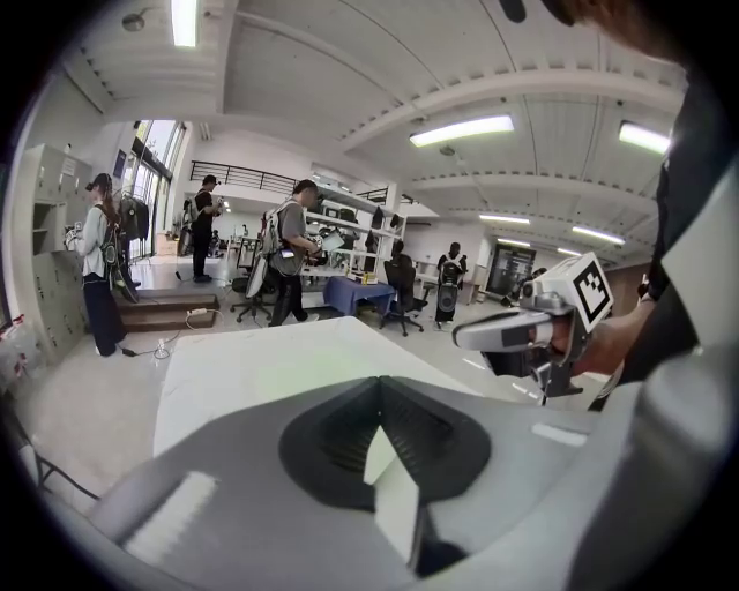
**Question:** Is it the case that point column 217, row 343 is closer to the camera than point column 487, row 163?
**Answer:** yes

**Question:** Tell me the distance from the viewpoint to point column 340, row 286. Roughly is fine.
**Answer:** about 7 ft

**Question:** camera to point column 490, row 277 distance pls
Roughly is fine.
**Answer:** about 18 ft

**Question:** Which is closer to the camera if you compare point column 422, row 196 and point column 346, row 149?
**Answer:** point column 346, row 149

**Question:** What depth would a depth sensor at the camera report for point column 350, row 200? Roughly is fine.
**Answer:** about 8 ft

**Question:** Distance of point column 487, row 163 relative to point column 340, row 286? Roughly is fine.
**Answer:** about 10 ft

